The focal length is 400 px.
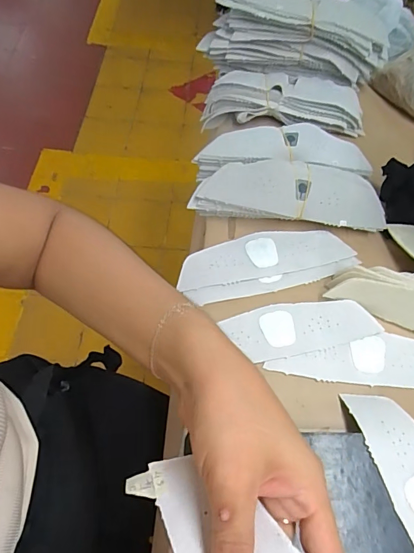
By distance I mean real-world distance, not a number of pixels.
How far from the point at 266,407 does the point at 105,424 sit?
0.351 m

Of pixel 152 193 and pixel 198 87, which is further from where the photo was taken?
pixel 198 87

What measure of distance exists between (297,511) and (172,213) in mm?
1275

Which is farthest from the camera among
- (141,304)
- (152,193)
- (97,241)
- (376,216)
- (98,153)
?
(98,153)

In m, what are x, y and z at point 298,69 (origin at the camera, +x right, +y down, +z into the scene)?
(0.126, -0.282, 0.545)

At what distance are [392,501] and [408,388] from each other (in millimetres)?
105

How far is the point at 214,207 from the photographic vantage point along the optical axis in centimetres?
44.8

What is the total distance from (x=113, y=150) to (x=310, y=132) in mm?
1207

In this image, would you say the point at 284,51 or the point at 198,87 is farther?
the point at 198,87

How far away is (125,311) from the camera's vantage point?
10.82 inches

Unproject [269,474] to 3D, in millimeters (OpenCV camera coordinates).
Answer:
(31, 96, 193)

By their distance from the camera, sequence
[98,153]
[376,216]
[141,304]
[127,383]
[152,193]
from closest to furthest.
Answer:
[141,304], [376,216], [127,383], [152,193], [98,153]

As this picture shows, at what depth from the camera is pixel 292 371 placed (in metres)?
0.380

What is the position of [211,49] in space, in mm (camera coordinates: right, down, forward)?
(7, -306, 546)

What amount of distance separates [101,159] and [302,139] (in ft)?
4.039

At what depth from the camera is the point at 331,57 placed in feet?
1.713

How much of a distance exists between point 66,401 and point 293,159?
37.8 cm

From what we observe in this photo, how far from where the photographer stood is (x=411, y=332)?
0.398 metres

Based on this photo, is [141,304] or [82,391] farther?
[82,391]

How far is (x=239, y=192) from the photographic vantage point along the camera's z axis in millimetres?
434

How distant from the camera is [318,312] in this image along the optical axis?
40.8 cm

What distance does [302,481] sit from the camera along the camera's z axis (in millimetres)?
191

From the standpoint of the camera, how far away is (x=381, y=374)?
376 mm
